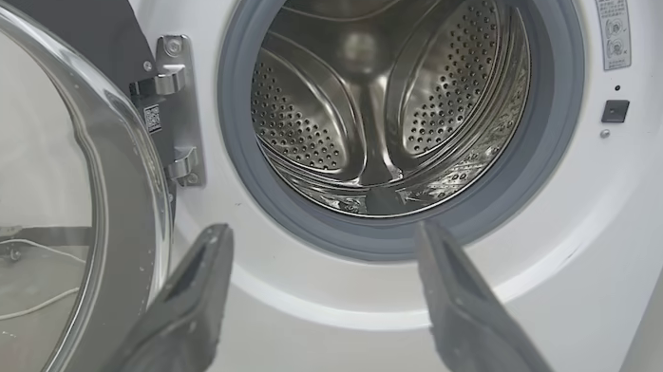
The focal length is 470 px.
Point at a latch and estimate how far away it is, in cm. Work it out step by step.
Position in the image: (161, 94)
Opposite edges: (157, 42), (172, 179)
Size in pixels = √((172 − 157)² + (179 − 42)²) = 138 px
Actual size ≈ 12.1 cm
Distance = focal length × actual size ÷ size in pixels = 470 × 12.1 ÷ 138 = 41.2 cm
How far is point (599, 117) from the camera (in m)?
0.445
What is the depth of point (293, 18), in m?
0.739
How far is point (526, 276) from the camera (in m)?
0.516
